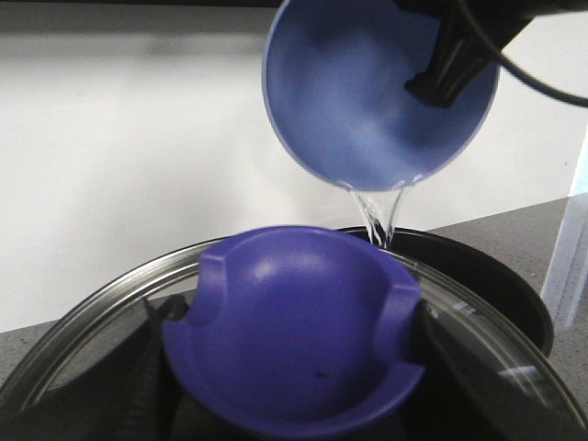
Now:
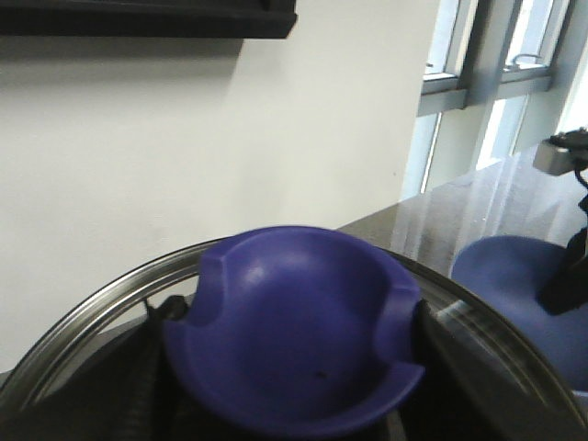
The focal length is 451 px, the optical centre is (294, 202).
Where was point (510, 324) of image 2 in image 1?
moved
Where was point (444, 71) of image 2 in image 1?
out of view
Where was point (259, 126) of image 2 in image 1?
hidden
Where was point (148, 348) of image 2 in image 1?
on the gripper
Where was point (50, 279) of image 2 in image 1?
[250, 215]
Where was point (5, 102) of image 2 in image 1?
[237, 69]
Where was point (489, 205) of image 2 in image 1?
out of view
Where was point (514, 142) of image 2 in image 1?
out of view
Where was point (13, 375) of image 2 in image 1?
on the gripper
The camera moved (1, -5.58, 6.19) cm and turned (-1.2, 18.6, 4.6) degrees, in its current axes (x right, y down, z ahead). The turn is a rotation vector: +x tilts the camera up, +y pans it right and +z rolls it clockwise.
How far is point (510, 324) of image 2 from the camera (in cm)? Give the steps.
Same point in image 1: it moved, so can't triangulate
Depth by eye ≈ 16.5 cm
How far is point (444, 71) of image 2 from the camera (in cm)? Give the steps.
Same point in image 1: out of view, so can't triangulate
Depth by eye ≈ 152.9 cm
